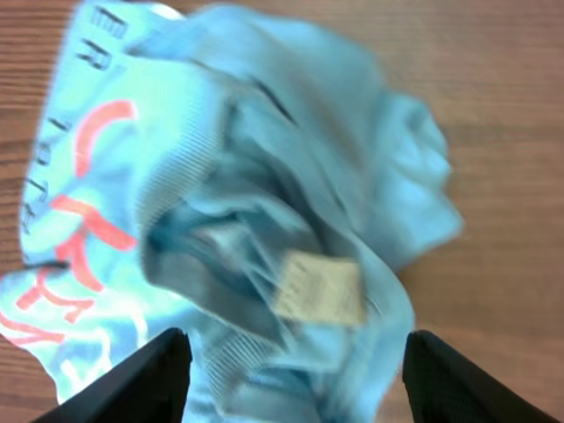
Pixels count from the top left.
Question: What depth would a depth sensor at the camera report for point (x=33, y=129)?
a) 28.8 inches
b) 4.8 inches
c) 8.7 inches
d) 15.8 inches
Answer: c

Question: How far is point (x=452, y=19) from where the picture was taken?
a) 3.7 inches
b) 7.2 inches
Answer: b

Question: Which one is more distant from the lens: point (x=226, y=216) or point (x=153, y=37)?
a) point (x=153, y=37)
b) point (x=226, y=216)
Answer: a

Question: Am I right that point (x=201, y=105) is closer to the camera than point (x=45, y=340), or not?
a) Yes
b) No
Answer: a

